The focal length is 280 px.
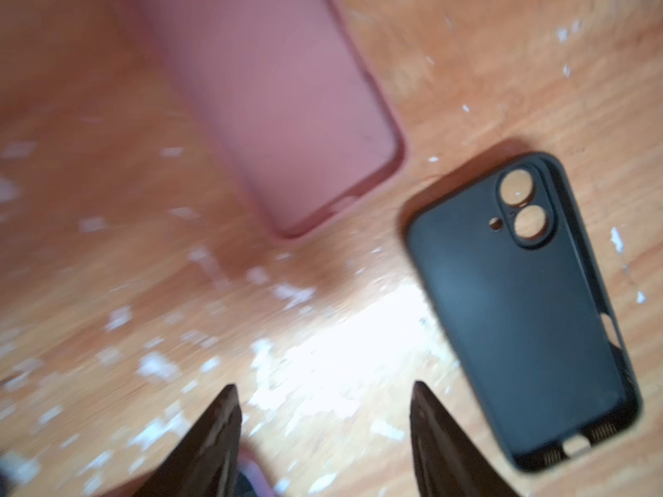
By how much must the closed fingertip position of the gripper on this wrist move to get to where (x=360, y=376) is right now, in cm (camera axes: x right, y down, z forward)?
(2.0, 1.5, 5.5)

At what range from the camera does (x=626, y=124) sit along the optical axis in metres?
0.136

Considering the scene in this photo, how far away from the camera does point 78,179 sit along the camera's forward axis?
0.406ft

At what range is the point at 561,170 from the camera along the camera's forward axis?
12.5 centimetres

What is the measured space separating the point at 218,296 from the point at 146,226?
4.6 centimetres

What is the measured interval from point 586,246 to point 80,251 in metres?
0.240

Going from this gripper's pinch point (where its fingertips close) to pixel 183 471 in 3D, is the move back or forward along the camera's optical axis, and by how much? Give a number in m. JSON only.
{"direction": "back", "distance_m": 0.035}

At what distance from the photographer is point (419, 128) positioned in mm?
130

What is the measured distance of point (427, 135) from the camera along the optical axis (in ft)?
0.430

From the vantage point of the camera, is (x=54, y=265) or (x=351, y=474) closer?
(x=54, y=265)

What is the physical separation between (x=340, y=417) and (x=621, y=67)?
0.209m

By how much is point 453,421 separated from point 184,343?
0.412 ft

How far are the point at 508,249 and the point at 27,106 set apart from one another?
23.0 cm

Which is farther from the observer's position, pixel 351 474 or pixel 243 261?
pixel 351 474

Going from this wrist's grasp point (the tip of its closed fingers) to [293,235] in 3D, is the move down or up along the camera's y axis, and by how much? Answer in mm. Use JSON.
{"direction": "up", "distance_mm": 54}

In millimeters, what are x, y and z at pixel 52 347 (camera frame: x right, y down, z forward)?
(-143, 47, 137)

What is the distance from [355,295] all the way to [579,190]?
0.118 metres

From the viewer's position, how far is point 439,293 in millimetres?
140

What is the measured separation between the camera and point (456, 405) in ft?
0.516

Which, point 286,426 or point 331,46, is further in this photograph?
point 286,426

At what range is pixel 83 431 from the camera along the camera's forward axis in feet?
0.481

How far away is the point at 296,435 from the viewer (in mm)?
155

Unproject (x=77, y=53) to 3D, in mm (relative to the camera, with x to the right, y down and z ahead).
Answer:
(-112, -80, 114)

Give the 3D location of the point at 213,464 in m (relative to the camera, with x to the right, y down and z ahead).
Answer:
(-0.033, 0.056, 0.077)

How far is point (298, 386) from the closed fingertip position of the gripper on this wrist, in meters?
0.059
